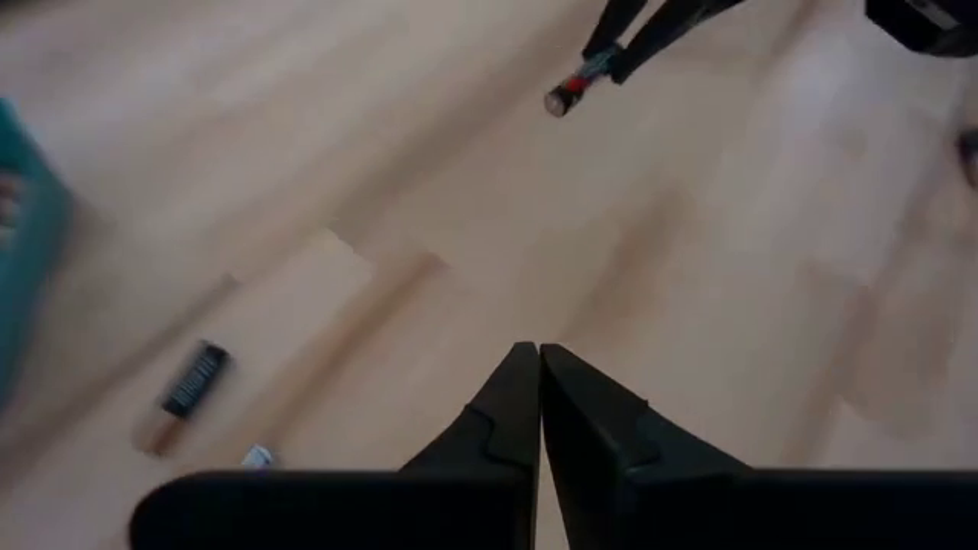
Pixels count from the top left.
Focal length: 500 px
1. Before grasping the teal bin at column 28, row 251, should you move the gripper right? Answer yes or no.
no
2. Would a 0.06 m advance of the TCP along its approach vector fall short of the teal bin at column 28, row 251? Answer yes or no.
yes
